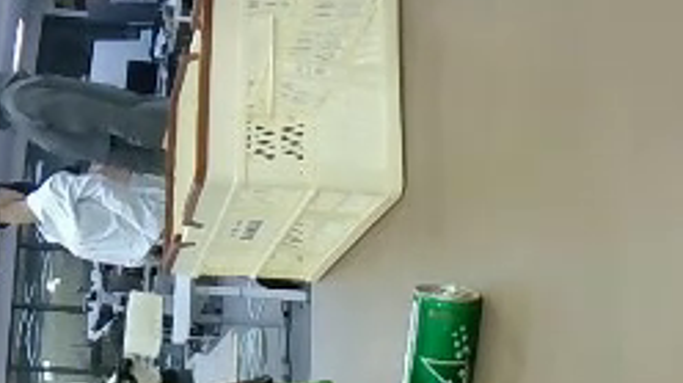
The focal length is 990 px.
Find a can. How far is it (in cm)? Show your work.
Pixel: (439, 373)
Endpoints: (406, 370), (471, 378)
Size in pixels = √((471 - 406)² + (378 - 370)²) = 65 px
Real size ≈ 5.2 cm
Distance = focal length × real size / size in pixels = 990 × 5.2 / 65 = 79.2 cm
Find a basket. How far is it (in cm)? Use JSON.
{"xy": [298, 119], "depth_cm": 94.1}
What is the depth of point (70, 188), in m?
4.09
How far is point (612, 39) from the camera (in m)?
0.58
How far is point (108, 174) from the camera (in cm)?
410.2
